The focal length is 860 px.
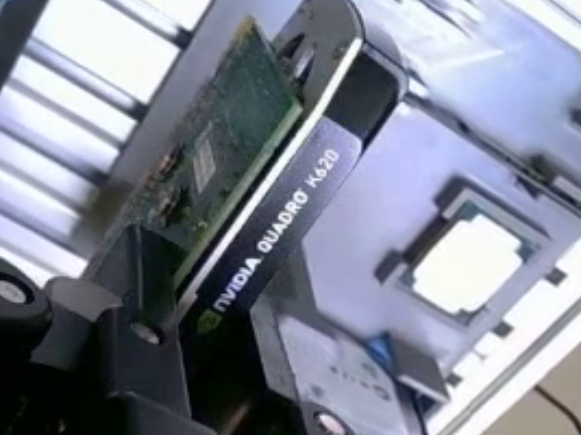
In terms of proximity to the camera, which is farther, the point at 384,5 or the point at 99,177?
the point at 99,177

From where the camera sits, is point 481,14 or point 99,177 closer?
point 481,14

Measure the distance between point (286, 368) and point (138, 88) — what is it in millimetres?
292

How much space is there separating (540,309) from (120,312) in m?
0.402

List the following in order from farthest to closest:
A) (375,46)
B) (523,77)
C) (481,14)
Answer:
(523,77) > (481,14) > (375,46)

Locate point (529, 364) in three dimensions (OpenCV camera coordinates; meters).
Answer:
(0.132, 0.083, 0.500)

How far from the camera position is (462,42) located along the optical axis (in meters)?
0.405

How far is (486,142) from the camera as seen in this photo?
1.400ft

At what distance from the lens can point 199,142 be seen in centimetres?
16.1

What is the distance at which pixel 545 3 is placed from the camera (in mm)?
409

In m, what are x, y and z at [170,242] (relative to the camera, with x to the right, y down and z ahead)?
(-0.020, 0.004, 0.144)

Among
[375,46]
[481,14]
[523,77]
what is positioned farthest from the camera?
[523,77]

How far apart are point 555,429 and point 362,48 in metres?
1.646

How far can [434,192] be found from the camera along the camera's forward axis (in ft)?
1.429

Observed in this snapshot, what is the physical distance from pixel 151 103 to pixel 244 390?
29.7 cm

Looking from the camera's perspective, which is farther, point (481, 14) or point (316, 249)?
point (316, 249)

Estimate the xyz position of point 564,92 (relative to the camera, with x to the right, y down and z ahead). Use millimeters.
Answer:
(122, -55, 422)

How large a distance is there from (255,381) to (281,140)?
36mm

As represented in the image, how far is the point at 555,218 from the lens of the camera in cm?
44.8

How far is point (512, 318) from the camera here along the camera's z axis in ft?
1.582

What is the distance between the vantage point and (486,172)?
434 millimetres

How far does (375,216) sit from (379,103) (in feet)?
1.012

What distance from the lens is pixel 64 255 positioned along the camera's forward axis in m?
0.434
